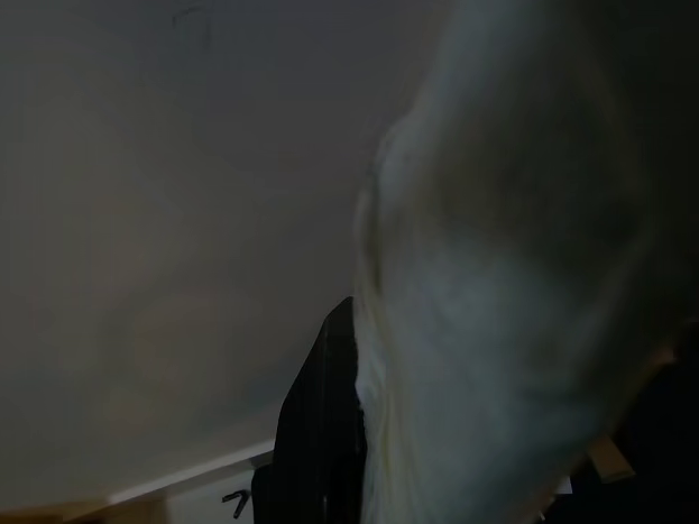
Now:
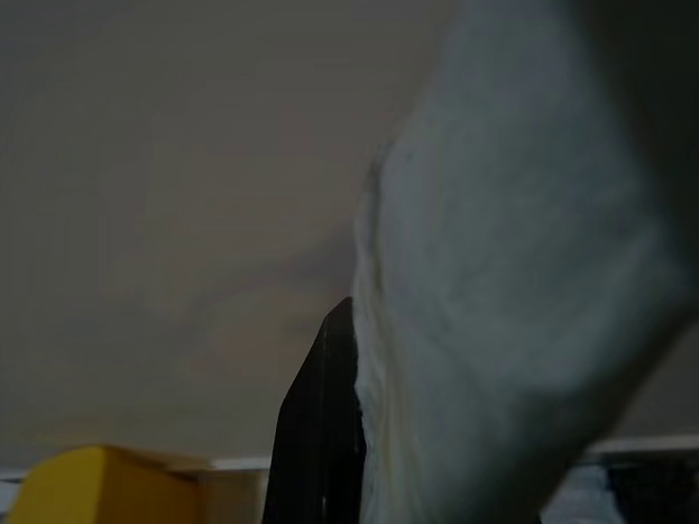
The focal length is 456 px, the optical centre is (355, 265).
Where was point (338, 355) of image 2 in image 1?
on the gripper
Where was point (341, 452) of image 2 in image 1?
on the gripper
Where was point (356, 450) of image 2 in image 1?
on the gripper
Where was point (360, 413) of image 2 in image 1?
on the gripper
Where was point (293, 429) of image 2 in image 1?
on the gripper
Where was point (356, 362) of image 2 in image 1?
on the gripper
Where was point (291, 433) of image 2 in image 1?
on the gripper
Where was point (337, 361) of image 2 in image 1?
on the gripper
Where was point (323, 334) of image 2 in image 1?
on the gripper
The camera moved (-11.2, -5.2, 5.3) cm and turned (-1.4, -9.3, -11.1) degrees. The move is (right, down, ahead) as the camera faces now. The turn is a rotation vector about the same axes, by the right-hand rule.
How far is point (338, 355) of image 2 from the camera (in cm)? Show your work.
Same point in image 1: it moves with the camera, so can't triangulate
Depth by eye ≈ 7.6 cm
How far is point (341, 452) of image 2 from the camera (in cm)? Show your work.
Same point in image 1: it moves with the camera, so can't triangulate
Depth by eye ≈ 6.5 cm
